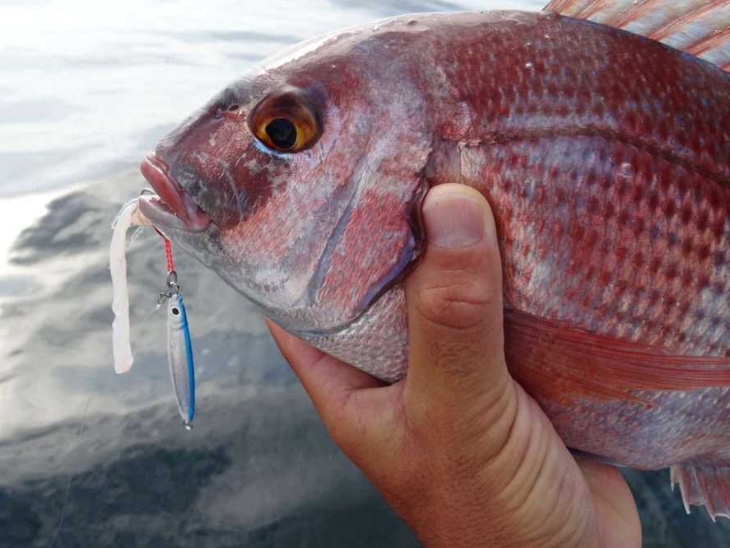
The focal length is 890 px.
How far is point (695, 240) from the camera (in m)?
0.23
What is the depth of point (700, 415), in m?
0.25
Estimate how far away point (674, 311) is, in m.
0.23
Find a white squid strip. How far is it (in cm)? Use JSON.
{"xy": [122, 283], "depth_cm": 25.9}
